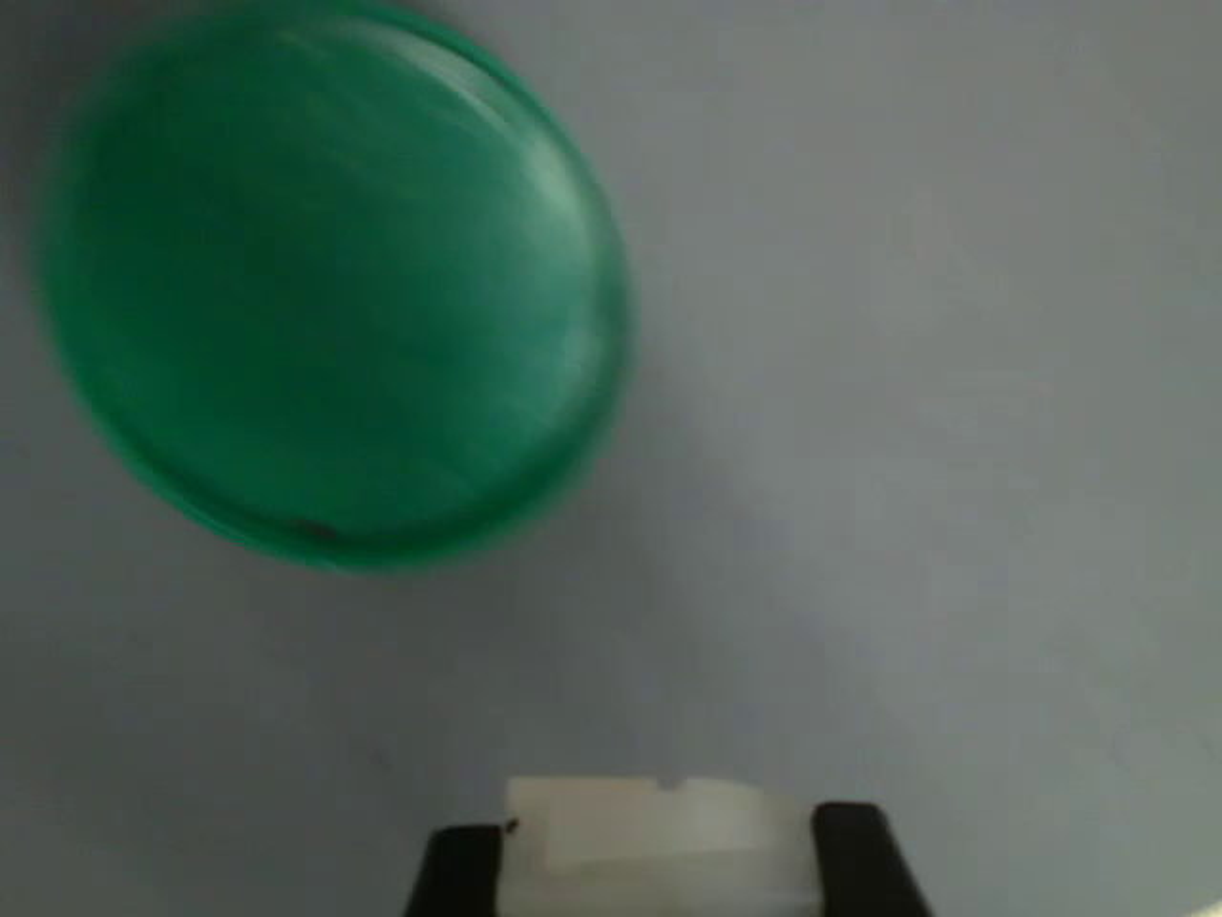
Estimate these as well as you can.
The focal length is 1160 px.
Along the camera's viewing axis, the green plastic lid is 18.1 cm out.
